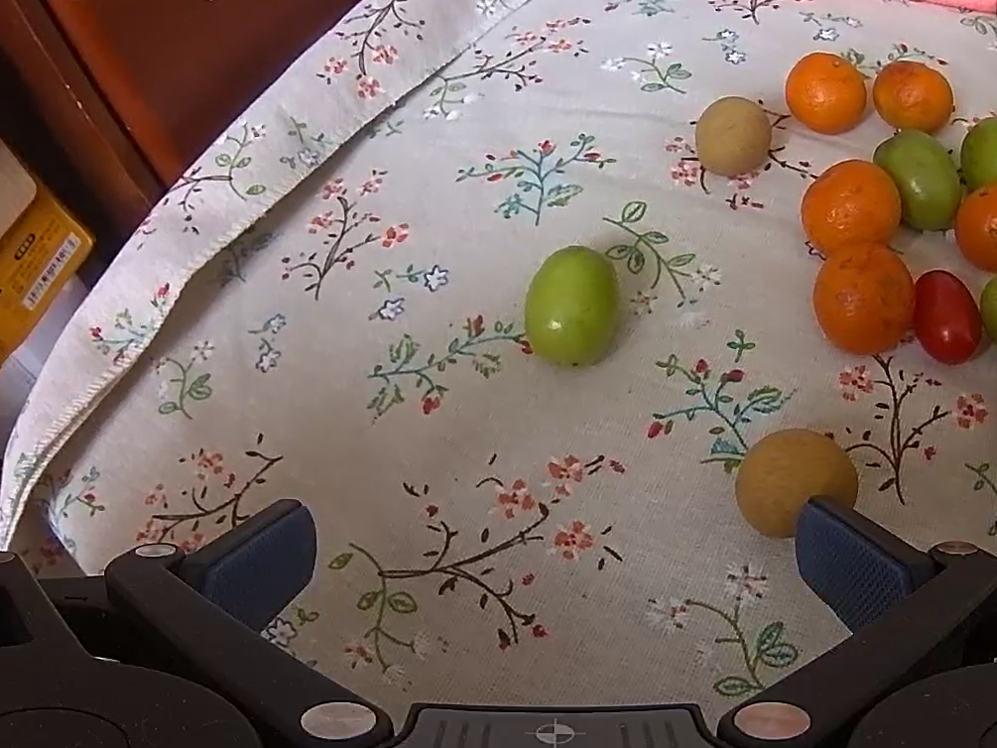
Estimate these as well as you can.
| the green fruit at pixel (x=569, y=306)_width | 2.7 cm. |
